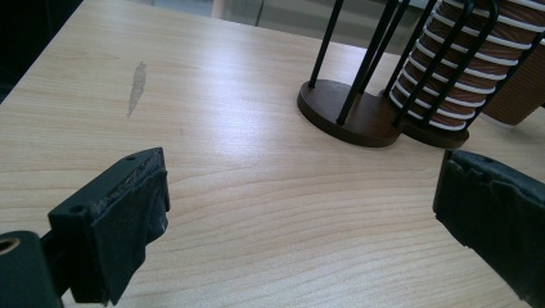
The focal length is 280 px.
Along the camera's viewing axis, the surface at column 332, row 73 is 381 mm out.
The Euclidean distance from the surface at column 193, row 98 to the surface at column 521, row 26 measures 269 mm.
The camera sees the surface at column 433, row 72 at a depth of 240 mm.
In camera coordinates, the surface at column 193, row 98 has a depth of 238 mm.
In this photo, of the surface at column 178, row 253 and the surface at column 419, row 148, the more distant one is the surface at column 419, row 148.
